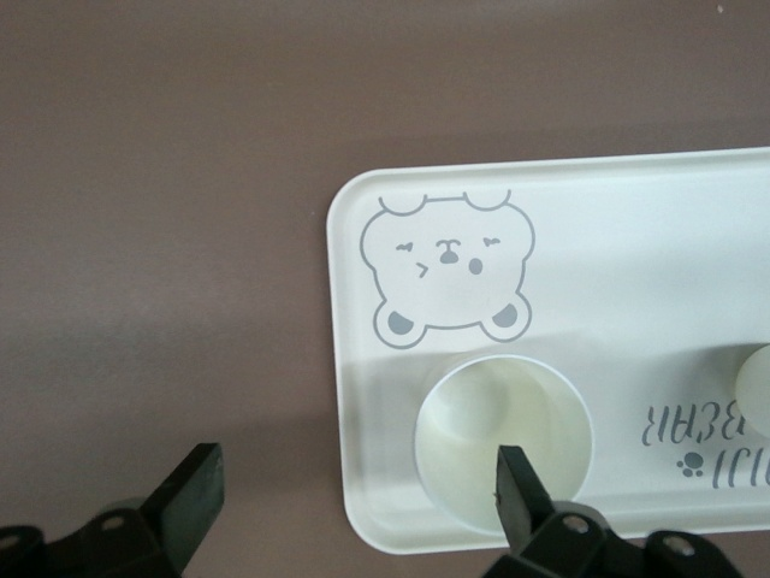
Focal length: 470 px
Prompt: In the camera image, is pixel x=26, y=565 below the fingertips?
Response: yes

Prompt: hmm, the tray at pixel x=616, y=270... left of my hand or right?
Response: right

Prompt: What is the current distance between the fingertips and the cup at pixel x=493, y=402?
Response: 13.5 centimetres

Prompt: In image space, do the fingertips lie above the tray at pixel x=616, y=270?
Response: no

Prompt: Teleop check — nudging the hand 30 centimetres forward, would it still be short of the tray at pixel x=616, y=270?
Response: no

